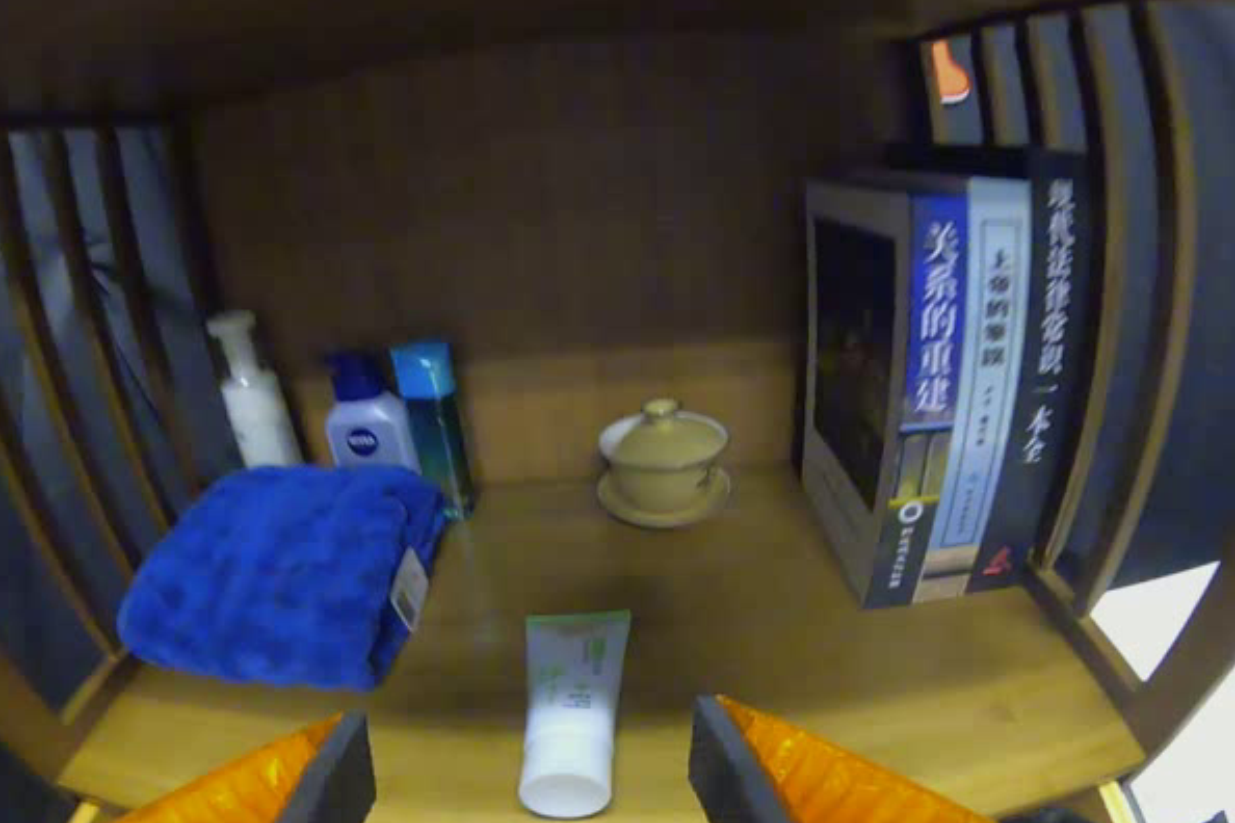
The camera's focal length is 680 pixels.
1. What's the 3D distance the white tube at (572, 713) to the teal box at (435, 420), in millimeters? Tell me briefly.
Close to 263 mm.
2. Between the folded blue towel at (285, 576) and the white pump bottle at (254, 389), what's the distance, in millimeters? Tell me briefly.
Roughly 201 mm.
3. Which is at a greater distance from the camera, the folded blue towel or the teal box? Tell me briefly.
the teal box
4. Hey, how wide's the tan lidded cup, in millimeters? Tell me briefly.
Roughly 77 mm.
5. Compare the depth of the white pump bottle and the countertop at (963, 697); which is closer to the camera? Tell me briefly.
The countertop, it seems.
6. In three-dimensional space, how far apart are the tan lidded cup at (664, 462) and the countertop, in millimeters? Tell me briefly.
It comes to 241 mm.
